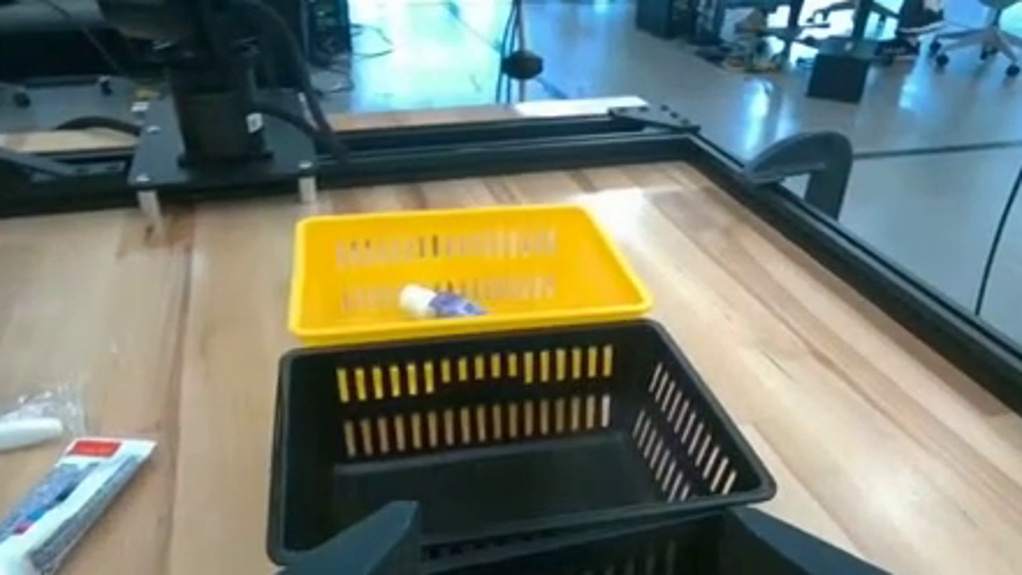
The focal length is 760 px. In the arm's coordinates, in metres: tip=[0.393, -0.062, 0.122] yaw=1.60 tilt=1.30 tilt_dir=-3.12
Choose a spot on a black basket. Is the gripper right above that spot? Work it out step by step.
Black basket: pixel (476, 446)
Where the gripper would land: below the image
Error right in the image ≈ -0.024 m
Error up in the image ≈ 0.175 m
Image right, in the arm's axes = (cos(yaw), sin(yaw)) = (cos(1.60), sin(1.60)) = (-0.029, 1.000)
Image up, in the arm's axes = (-sin(yaw), cos(yaw)) = (-1.000, -0.029)
Move = error right · image right + error up · image up = -0.024 · (-0.029, 1.000) + 0.175 · (-1.000, -0.029) = (-0.174, -0.029) m
Target = tip + move = (0.393, -0.062) + (-0.174, -0.029) = (0.219, -0.091) m
Length of the move = √((-0.174)² + (-0.029)²) = 0.176 m
Lined up (within 0.02 m)? 0.176 ≥ 0.02, so no
